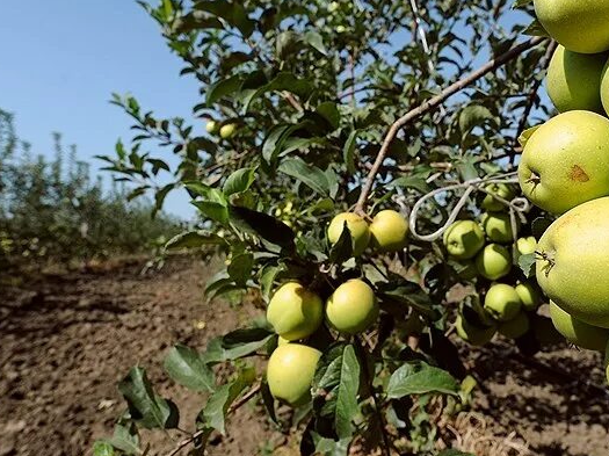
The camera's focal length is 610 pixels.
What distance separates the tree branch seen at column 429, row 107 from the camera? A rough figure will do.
55 centimeters

